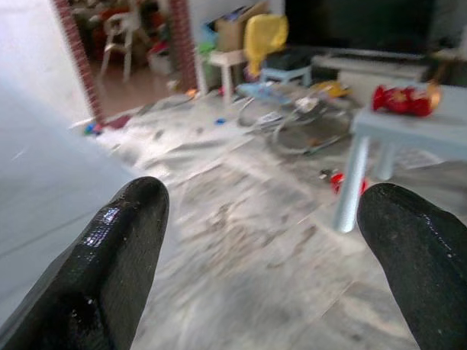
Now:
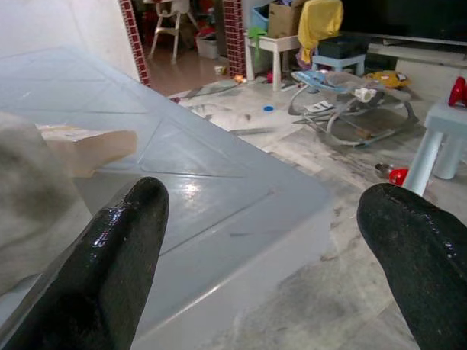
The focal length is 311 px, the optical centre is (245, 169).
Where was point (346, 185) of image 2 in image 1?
[293, 192]
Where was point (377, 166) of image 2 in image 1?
[323, 172]
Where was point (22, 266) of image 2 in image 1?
out of view
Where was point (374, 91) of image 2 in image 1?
[317, 100]
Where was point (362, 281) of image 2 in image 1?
[306, 285]
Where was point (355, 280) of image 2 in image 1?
[300, 284]
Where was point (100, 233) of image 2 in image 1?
on the gripper
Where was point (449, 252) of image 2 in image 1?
on the gripper
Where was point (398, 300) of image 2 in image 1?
on the gripper
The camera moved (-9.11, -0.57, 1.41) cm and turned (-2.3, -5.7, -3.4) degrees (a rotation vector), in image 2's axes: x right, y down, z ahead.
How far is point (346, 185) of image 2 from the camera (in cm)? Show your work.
Same point in image 1: (293, 192)
Lens distortion: small
With the camera's turn undone = (293, 192) rotated by (2.3, 5.7, 3.4) degrees = (324, 184)
Disparity in x = 324 − 346 = -22 px
Pixels from centre = 324 − 245 = 79 px
Depth = (focal length × move right − pixels from centre × move ahead) / disparity = (311 × (-9.11) − 79 × 1.41) / (-22) = (-2833.21 − 111.39) / (-22) = -2944.6 / (-22) = 133.8 cm
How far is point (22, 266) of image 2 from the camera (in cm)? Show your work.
Same point in image 1: out of view, so can't triangulate
Depth by eye ≈ 15.2 cm
